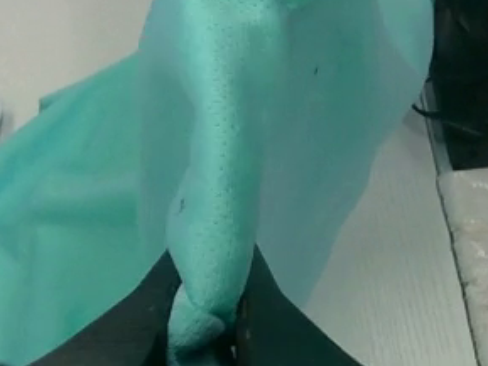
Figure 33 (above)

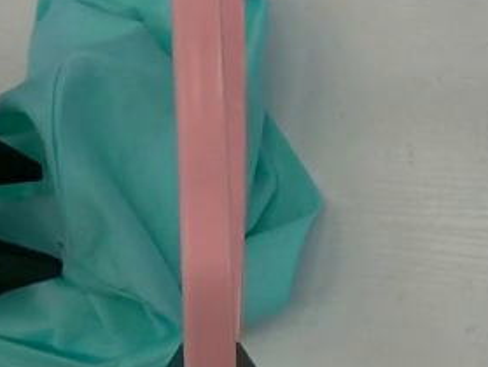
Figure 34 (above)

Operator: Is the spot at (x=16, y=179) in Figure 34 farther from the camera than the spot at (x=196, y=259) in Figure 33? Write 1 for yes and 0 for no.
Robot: 1
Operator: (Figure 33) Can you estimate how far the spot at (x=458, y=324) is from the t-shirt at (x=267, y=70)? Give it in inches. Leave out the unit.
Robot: 15.1
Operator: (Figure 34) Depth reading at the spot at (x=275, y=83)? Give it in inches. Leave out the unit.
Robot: 16.5
